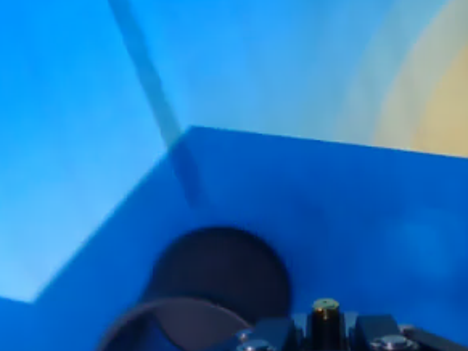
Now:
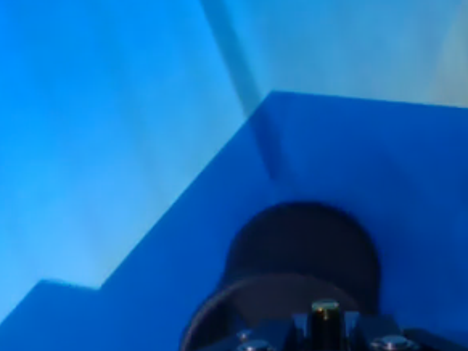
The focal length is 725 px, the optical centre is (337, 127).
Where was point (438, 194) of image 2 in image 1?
[341, 222]
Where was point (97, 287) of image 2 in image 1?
[29, 301]
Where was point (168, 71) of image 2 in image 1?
[95, 105]
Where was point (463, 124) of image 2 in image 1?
[364, 161]
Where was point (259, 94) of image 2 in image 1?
[179, 128]
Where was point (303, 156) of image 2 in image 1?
[218, 186]
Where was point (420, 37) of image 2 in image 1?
[325, 82]
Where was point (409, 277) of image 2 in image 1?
[314, 298]
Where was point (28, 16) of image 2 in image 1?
out of view
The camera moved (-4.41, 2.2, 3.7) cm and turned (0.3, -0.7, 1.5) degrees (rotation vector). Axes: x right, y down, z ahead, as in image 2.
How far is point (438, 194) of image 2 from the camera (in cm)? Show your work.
Match in image 1: (341, 222)
Lens distortion: small
Without the rotation = (341, 222) rotated by (-0.3, 0.7, -1.5) degrees = (352, 226)
Shift in x = 352 - 438 = -86 px
Pixels from centre = 352 - 337 = 15 px
Depth = (focal length × move right - pixels from centre × move ahead) / shift = (725 × (-4.41) - 15 × 3.7) / (-86) = (-3197.25 - 55.5) / (-86) = -3252.75 / (-86) = 37.8 cm
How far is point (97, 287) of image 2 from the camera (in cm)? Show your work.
Match in image 1: (29, 301)
Lens distortion: small
Without the rotation = (29, 301) rotated by (-0.3, 0.7, -1.5) degrees = (44, 312)
Shift in x = 44 - 97 = -53 px
Pixels from centre = 44 - 337 = -293 px
Depth = (focal length × move right - pixels from centre × move ahead) / shift = (725 × (-4.41) - (-293) × 3.7) / (-53) = (-3197.25 - (-1084.1)) / (-53) = -2113.15 / (-53) = 39.9 cm
